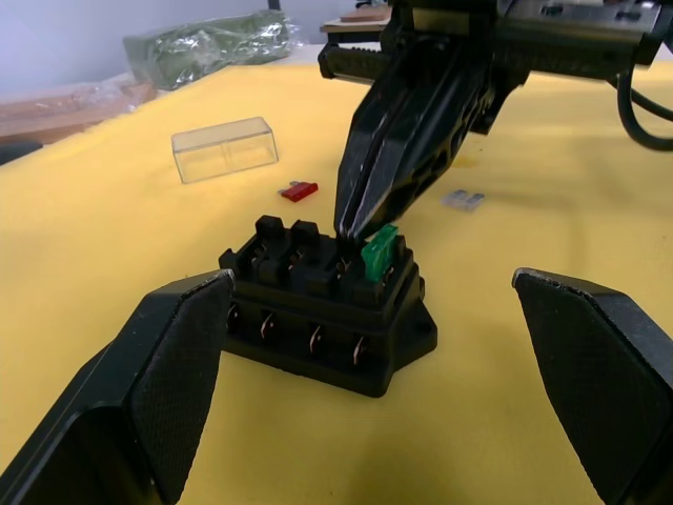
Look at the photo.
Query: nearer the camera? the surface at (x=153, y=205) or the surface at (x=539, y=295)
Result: The surface at (x=539, y=295).
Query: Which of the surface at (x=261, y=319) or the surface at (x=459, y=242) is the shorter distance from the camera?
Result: The surface at (x=261, y=319).
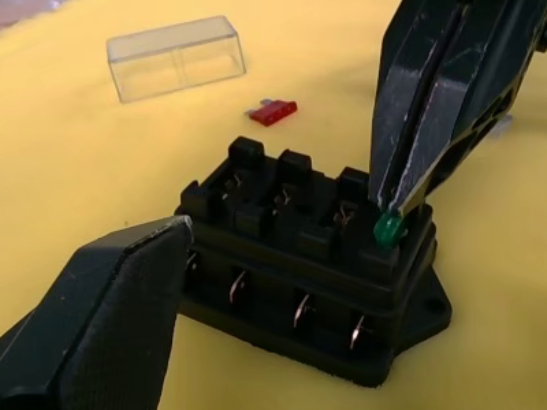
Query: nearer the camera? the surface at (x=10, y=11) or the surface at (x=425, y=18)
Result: The surface at (x=425, y=18).
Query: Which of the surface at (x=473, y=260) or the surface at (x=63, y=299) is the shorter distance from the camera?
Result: The surface at (x=63, y=299).
